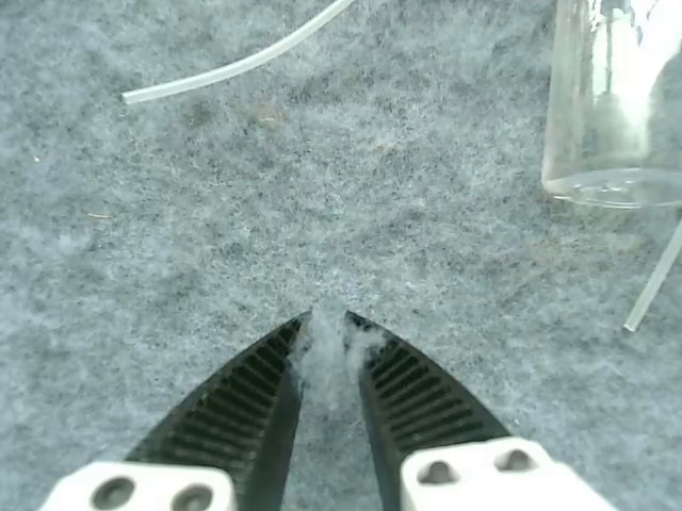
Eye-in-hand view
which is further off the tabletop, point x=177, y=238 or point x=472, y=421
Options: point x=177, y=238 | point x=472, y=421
point x=472, y=421
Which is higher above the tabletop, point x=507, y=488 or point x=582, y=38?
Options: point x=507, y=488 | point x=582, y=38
point x=507, y=488
